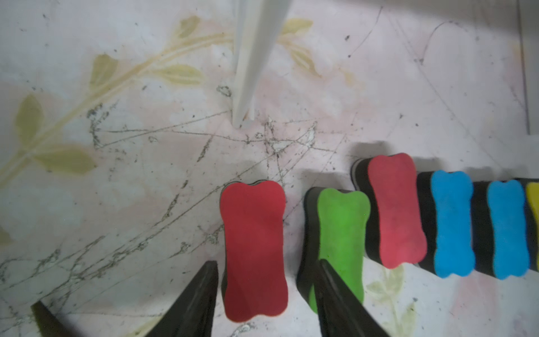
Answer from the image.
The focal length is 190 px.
nearer of the red eraser at (255, 294) and the blue-topped eraser at (452, 187): The red eraser.
gripper opening for the red eraser at (255, 294): 3.2 cm.
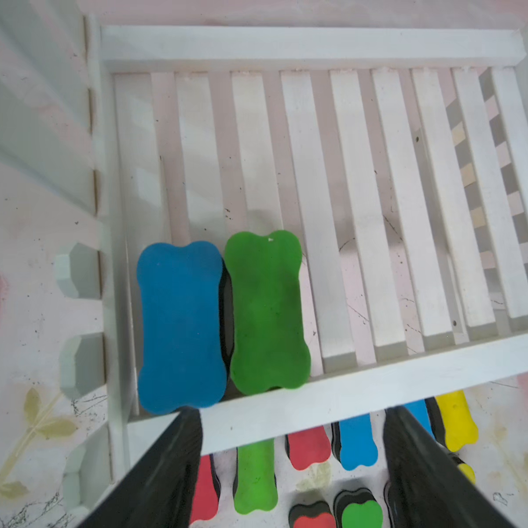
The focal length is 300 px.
gripper opening for the green eraser at (270, 360): 3.2 cm.
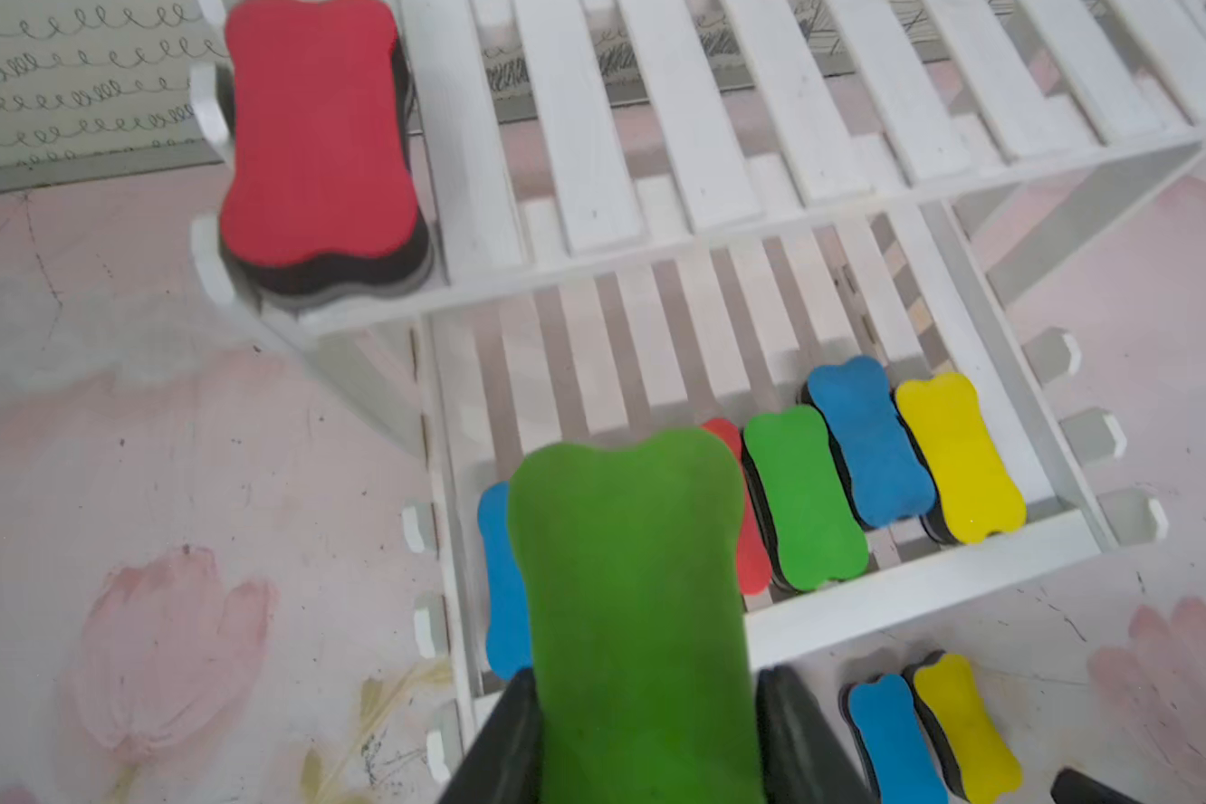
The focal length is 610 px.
gripper opening for the blue eraser at (892, 487): 3.1 cm.
